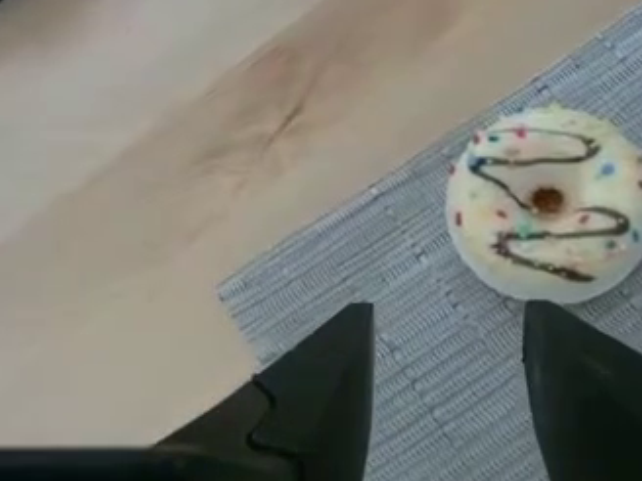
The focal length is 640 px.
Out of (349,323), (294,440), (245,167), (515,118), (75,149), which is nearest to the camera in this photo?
(294,440)

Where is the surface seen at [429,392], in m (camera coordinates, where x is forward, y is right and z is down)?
(0.155, 0.027, 0.037)

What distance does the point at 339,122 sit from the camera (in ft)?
0.614

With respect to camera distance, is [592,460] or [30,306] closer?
[592,460]

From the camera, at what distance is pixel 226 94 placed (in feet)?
0.667

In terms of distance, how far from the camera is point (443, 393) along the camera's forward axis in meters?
0.154

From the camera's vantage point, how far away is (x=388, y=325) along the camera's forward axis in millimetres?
163

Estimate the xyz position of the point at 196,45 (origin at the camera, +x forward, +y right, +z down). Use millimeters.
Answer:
(214, -40, -64)

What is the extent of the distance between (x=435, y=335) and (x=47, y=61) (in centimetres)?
16.9

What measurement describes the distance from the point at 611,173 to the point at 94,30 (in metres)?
0.182

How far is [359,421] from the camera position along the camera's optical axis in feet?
0.290

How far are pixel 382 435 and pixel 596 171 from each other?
3.20 inches

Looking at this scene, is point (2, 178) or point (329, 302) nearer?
point (329, 302)

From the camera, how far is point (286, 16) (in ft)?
0.675

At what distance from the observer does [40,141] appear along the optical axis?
0.730 feet

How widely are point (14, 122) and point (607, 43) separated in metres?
0.194

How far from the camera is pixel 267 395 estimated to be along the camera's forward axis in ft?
0.238

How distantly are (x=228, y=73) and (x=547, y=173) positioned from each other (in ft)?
0.359

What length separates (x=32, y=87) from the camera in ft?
0.759

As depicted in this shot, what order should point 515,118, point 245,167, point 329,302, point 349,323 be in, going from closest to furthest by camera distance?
point 349,323 < point 515,118 < point 329,302 < point 245,167

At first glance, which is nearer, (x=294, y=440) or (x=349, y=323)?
(x=294, y=440)

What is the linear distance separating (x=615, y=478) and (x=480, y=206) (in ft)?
0.279

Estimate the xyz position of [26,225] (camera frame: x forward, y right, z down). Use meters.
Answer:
(0.213, -0.092, -0.005)
